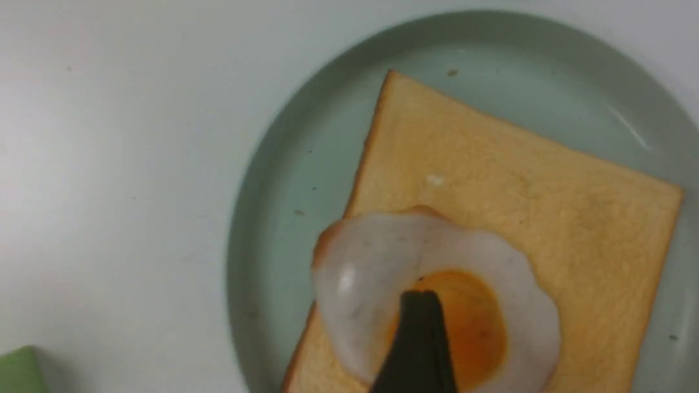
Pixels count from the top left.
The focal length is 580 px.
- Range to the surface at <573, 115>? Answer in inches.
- I'd estimate 8.8 in.
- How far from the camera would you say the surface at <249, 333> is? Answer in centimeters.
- That's 19.3 cm.
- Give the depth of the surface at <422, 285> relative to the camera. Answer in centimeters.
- Looks like 18.9 cm.
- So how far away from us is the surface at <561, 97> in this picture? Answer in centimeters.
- About 22.4 cm from the camera.
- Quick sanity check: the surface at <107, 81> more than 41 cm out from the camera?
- no
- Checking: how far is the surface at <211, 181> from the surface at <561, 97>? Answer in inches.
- That's roughly 5.3 in.
